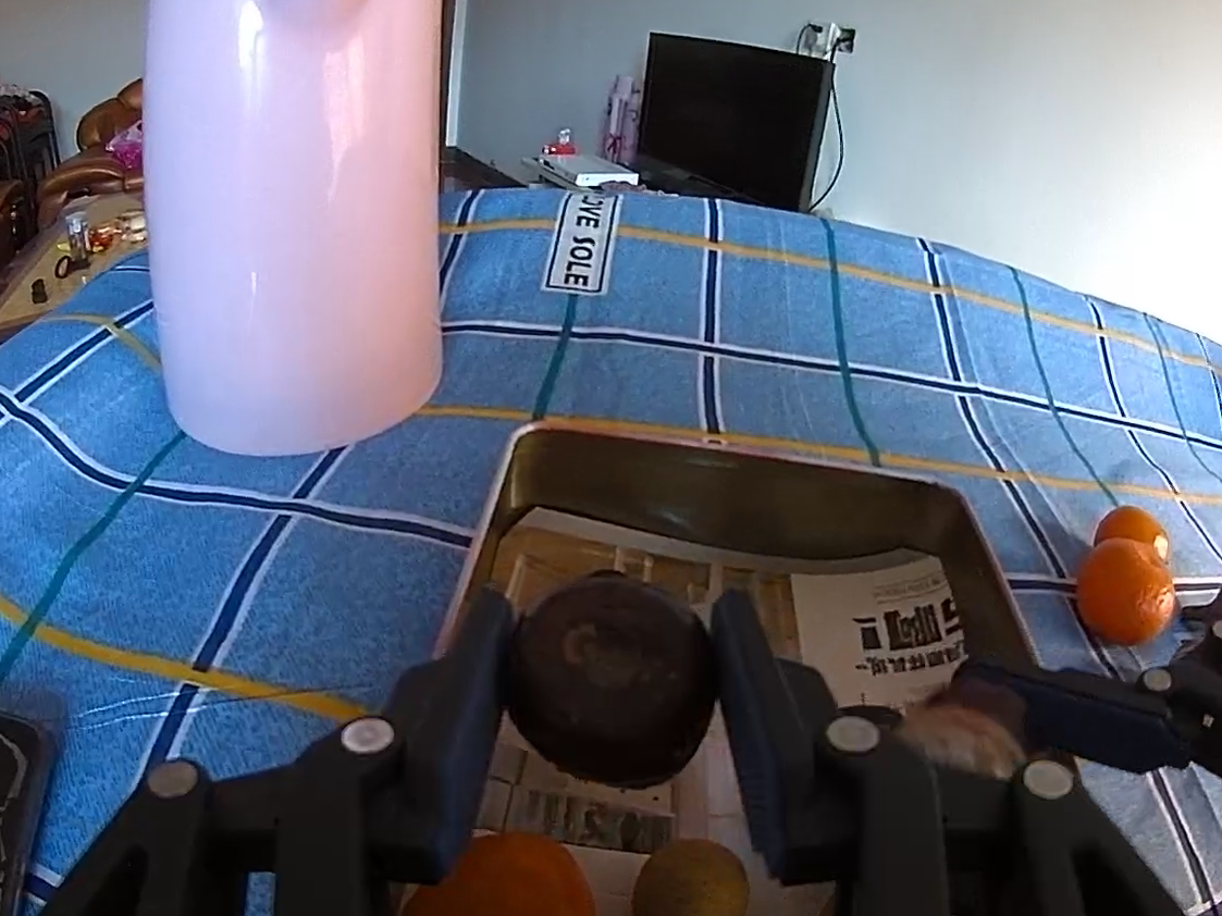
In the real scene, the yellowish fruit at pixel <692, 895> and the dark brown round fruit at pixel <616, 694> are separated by 0.054 m, point to point.
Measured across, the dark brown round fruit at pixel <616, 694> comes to 0.035 m.
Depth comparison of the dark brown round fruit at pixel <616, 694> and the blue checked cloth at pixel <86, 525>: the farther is the blue checked cloth.
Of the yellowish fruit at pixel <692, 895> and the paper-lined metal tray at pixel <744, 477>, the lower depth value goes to the yellowish fruit.
